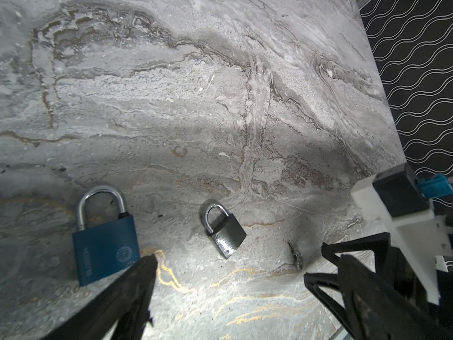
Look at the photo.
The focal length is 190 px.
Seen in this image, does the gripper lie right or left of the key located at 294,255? Left
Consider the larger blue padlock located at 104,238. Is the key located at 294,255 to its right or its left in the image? Right
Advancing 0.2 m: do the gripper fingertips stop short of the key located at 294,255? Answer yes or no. No
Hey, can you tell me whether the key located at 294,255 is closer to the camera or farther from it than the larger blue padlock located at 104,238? Farther
